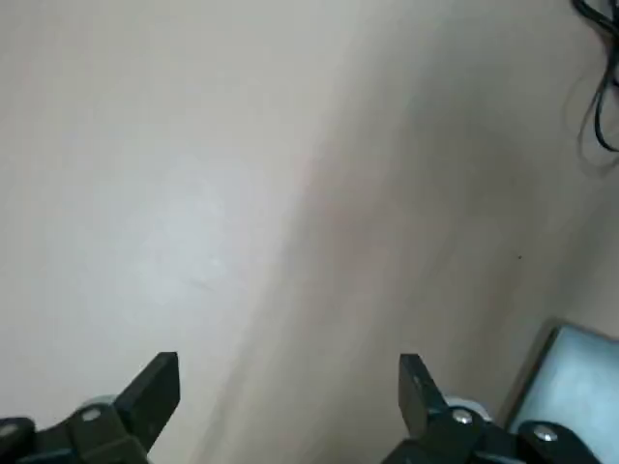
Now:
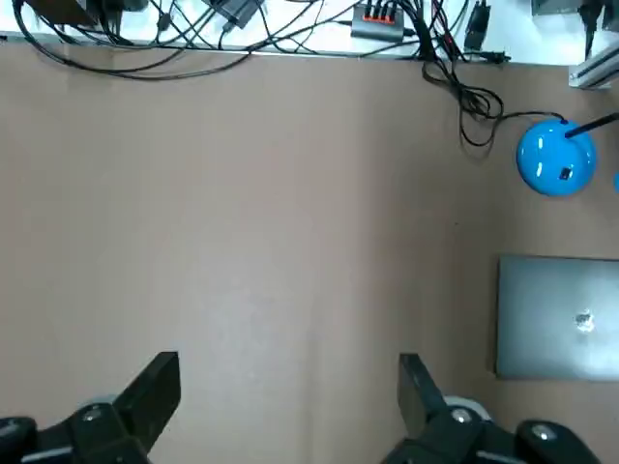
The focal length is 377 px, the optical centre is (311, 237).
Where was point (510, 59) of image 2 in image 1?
out of view
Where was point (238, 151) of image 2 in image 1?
[217, 26]
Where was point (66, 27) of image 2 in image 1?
out of view
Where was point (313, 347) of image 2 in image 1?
[252, 371]
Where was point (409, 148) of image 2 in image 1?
[500, 117]
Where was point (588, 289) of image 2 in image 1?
out of view
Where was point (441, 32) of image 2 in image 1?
out of view
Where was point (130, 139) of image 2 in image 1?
out of view
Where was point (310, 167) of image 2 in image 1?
[332, 96]
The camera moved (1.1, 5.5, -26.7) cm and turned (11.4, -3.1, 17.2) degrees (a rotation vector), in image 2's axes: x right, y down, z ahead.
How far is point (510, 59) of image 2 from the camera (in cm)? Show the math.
In image 1: out of view, so can't triangulate
Estimated depth ≈ 68.4 cm
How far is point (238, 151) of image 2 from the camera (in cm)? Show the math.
In image 1: (217, 26)
Lens distortion: small
With the camera's turn undone = (217, 26) rotated by (-11.4, 3.1, -17.2) degrees = (202, 147)
Disparity in x = 202 − 238 = -36 px
Pixels from centre = 202 − 311 = -109 px
Depth = (focal length × move right − pixels from centre × move ahead) / disparity = (377 × 1.1 − (-109) × (-26.7)) / (-36) = (414.7 − 2910.3) / (-36) = -2495.6 / (-36) = 69.3 cm
